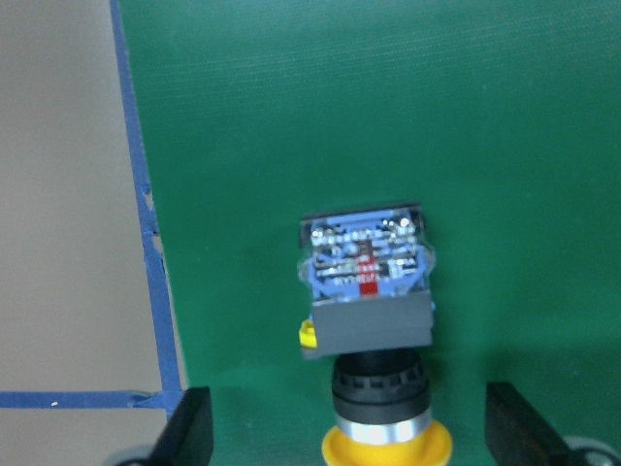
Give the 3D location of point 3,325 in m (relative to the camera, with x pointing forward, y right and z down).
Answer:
(0.241, -0.169, 0.052)

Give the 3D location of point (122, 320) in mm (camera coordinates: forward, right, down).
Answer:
(233, -100, 47)

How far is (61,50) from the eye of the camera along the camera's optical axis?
8.45 inches

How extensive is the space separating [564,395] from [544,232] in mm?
55

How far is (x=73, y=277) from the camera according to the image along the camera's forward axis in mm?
232

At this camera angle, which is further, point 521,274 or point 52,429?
point 52,429

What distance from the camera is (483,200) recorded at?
0.139 meters

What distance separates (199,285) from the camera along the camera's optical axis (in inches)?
5.93

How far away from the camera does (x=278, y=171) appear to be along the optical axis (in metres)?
0.144

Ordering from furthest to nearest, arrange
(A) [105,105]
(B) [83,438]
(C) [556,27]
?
(B) [83,438]
(A) [105,105]
(C) [556,27]

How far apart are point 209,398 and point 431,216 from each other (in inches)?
3.55

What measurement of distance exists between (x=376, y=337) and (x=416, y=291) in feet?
0.060

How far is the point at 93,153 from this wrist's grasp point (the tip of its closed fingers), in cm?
16.7

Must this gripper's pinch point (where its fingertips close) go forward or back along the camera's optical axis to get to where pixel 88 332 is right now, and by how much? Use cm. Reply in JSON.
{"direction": "forward", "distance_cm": 7.6}

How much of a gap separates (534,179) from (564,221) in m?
0.016

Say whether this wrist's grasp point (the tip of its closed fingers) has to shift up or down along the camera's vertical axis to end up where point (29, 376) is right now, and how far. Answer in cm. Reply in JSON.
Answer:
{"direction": "down", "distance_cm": 2.0}

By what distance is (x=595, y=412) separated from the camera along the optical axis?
145 millimetres

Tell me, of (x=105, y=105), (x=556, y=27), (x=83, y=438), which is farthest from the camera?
(x=83, y=438)

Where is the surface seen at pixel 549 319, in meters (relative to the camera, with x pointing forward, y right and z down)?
(0.143, 0.074, 0.029)

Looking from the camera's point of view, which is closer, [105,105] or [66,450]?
[105,105]

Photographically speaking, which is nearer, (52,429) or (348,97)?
(348,97)

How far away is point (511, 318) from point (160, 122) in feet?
0.424

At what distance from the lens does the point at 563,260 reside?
0.458 feet

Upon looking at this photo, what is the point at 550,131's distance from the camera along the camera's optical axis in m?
0.134

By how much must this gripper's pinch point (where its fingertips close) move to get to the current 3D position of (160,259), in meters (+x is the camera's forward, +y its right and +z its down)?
(0.066, -0.089, -0.045)

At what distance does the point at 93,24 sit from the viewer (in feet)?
0.692
